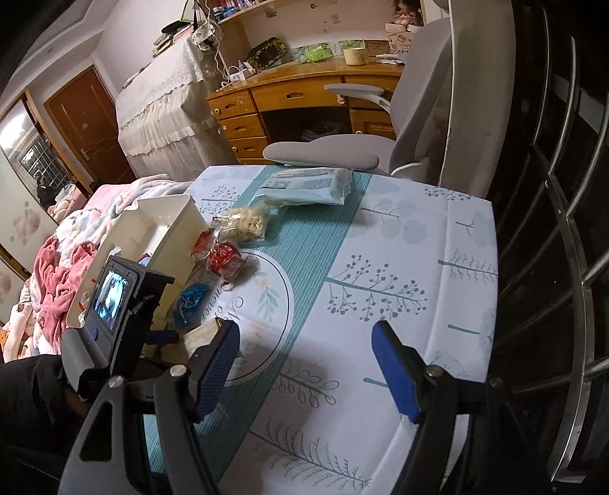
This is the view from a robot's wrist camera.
Question: Camera-wise, the tan packet located at (200, 337) or the grey office chair located at (381, 149), which is closer?
Answer: the tan packet

Question: Hey, which is nearer the camera, the point at (168, 98) or the pale blue flat packet located at (308, 187)?
Answer: the pale blue flat packet located at (308, 187)

Question: Please tell me the depth of the point at (251, 102) as seen from the camera.
Answer: 39.1 in

Question: How far off is the pale blue flat packet located at (308, 187) from the grey office chair located at (381, 149)?
Answer: 22.6 in

Question: what depth is the point at (315, 363) at
Answer: 9.5 in

